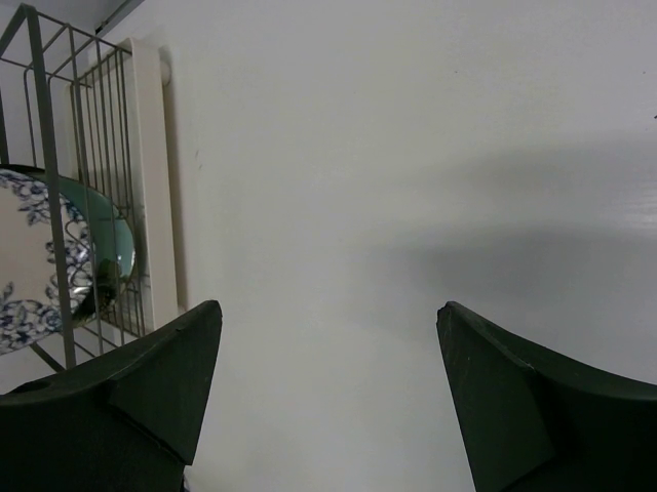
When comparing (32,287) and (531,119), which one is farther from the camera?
(32,287)

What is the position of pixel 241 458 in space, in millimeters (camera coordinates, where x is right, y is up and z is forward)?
(-112, -247, 476)

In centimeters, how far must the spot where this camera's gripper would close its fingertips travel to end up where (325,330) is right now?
21.2

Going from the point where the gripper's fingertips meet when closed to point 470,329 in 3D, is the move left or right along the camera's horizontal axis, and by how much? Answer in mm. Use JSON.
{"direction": "right", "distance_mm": 41}

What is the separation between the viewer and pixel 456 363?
12.8 centimetres

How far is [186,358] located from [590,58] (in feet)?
0.763

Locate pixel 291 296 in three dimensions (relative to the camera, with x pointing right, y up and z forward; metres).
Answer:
(-0.043, -0.043, 0.384)

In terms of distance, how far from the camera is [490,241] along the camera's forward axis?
24.8cm

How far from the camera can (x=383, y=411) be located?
0.320m

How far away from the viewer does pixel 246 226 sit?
421 mm

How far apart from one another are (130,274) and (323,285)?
308 mm

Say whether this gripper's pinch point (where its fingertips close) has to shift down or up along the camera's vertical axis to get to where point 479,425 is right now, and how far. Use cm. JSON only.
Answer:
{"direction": "down", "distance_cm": 2.6}

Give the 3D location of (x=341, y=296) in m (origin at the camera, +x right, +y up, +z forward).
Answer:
(0.004, -0.038, 0.339)

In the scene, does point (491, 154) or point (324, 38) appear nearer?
point (491, 154)

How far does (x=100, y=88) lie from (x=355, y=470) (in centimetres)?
55.4

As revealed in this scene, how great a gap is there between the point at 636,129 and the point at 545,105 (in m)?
0.046

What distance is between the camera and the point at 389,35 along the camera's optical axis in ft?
0.928

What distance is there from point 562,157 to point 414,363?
0.551 feet

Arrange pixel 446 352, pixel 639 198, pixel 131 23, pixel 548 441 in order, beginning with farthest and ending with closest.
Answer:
pixel 131 23 > pixel 639 198 > pixel 446 352 > pixel 548 441

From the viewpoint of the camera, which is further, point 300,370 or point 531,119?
point 300,370

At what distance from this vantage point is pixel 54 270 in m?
0.482

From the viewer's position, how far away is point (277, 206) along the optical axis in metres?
0.385

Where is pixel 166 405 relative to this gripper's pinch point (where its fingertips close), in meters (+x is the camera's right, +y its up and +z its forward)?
(-0.039, -0.017, -0.049)

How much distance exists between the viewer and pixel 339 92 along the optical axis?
1.048 feet

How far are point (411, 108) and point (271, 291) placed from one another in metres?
0.221

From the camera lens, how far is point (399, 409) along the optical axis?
1.014ft

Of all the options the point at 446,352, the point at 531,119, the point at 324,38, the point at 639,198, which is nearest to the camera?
the point at 446,352
